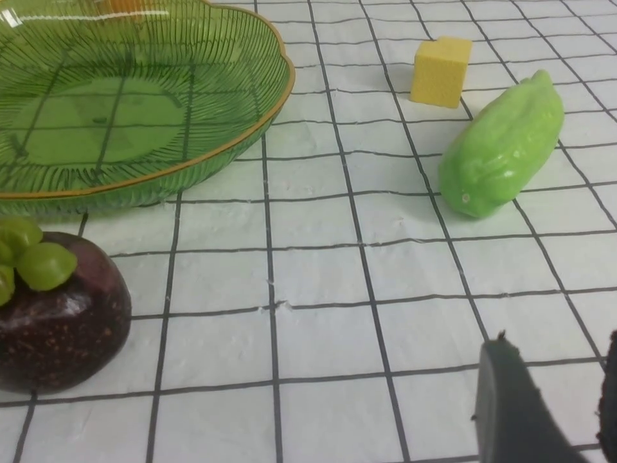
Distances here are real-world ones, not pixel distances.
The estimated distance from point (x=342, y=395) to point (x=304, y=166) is 155 mm.
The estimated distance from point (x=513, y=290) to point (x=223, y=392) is 147 mm.
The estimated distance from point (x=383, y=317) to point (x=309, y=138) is 148 mm.
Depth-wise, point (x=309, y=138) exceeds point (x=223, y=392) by 133 mm.
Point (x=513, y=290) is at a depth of 283 mm.
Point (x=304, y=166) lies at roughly 351 mm from the camera.
